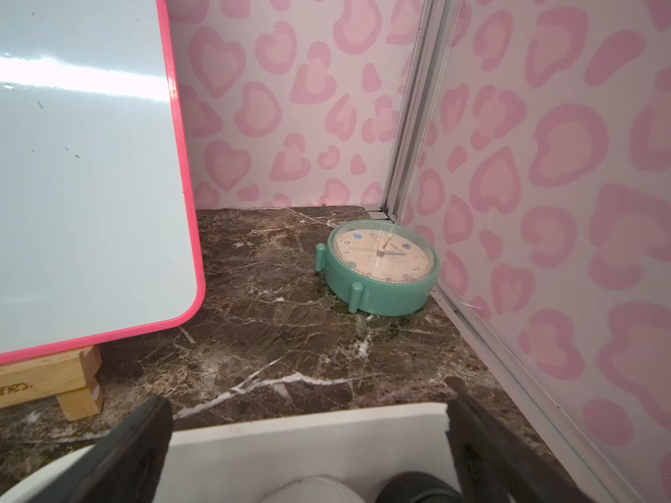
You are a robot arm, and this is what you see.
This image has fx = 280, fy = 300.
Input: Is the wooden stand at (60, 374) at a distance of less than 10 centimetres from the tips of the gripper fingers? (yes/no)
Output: no
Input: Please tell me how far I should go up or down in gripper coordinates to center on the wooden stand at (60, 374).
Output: down: 4.3 centimetres
